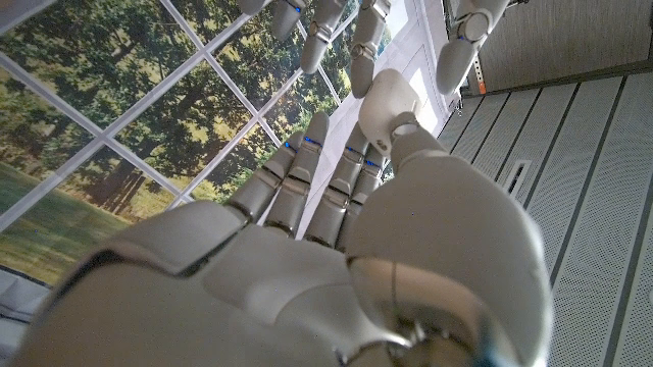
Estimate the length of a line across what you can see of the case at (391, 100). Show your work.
Actual size ≈ 4.2 cm
Edges: (366, 137), (406, 81)
Size in the image = sqrt((406 - 366)^2 + (137 - 81)^2) = 69 px
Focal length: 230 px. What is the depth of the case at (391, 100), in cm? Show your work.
Depth = focal length * actual size / size in the image = 230 * 4.2 / 69 = 14.0 cm
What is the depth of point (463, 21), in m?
0.114
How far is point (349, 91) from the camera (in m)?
0.611
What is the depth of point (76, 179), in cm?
32.5
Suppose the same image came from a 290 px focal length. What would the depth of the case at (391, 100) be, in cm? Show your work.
Depth = focal length * actual size / size in the image = 290 * 4.2 / 69 = 17.7 cm
